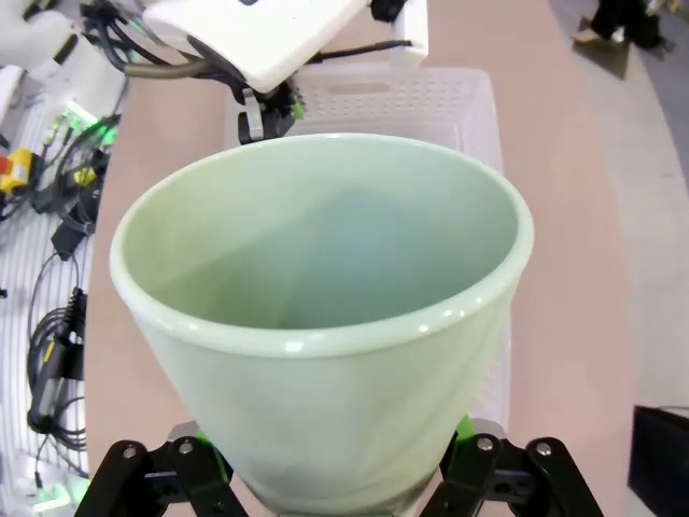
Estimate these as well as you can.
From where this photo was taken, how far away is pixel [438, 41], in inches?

15.6

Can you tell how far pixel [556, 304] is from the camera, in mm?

327

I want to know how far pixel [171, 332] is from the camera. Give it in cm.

5.6

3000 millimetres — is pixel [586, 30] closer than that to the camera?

Yes.

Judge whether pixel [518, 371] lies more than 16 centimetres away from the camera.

Yes.

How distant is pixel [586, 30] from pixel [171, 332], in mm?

1973

